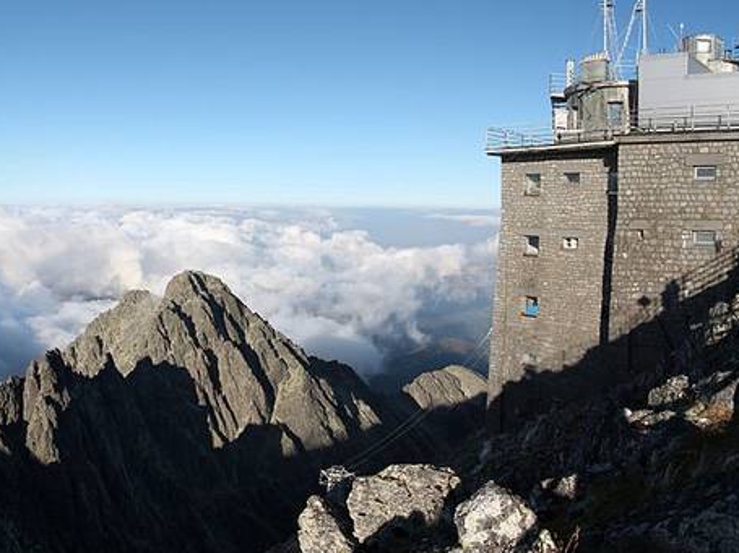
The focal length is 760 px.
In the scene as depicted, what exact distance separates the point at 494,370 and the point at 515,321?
3.51 m

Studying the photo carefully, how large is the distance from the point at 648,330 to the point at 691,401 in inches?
705

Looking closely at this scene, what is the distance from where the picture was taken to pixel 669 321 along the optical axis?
38915 millimetres

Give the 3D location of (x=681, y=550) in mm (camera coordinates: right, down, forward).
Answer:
(4852, 4280, 12156)

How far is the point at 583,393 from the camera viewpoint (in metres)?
42.4

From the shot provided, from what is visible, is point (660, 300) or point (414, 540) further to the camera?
point (660, 300)

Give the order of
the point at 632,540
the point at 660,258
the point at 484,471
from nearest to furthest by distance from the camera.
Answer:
the point at 632,540
the point at 484,471
the point at 660,258

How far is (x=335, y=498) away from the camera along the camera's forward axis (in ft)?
75.6

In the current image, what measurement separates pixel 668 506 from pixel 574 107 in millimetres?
36694

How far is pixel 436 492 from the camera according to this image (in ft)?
70.6

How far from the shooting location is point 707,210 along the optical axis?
37.8m

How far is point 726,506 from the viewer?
12281mm

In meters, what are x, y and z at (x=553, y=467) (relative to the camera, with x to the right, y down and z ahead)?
(6.31, 6.60, 26.61)

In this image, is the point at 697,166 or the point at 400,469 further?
the point at 697,166

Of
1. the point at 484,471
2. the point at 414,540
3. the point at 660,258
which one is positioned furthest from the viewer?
the point at 660,258

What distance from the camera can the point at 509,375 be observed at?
4598cm

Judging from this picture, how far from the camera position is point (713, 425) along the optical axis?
18563 mm

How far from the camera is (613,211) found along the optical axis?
1636 inches

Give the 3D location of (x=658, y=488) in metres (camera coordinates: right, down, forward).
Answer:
(6.19, 4.57, 16.71)

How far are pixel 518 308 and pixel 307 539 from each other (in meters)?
27.9

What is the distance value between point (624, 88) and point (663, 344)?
1534cm

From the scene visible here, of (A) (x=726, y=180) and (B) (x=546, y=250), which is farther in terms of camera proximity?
(B) (x=546, y=250)

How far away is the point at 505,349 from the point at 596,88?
16263 mm
